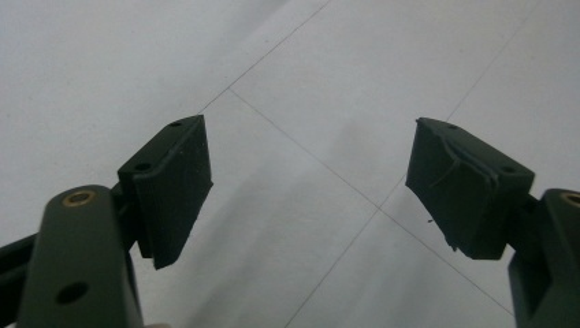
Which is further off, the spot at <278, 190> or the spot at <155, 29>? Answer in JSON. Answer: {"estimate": "spot at <155, 29>"}
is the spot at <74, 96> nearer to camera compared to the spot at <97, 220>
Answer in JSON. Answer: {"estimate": false}
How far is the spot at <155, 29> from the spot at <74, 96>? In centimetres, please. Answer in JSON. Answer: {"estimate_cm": 5.5}
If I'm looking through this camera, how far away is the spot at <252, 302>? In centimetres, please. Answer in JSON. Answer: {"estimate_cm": 11.2}
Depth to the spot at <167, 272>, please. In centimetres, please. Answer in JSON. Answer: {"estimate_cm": 11.6}
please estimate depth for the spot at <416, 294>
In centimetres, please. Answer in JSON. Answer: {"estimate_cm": 11.3}
